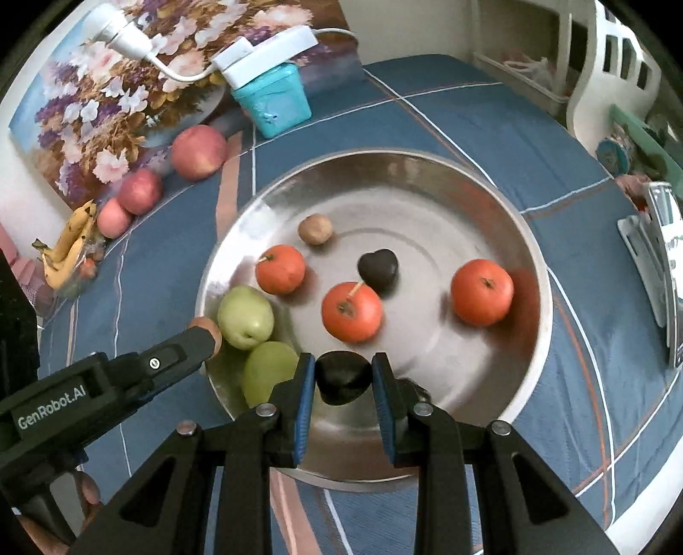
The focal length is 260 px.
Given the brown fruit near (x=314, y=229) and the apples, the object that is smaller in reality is the brown fruit.
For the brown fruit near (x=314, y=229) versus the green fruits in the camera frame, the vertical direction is up.
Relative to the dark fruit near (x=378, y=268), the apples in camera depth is farther.
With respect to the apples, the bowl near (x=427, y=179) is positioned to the right in the frame.
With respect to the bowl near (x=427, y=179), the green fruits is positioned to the left in the frame.
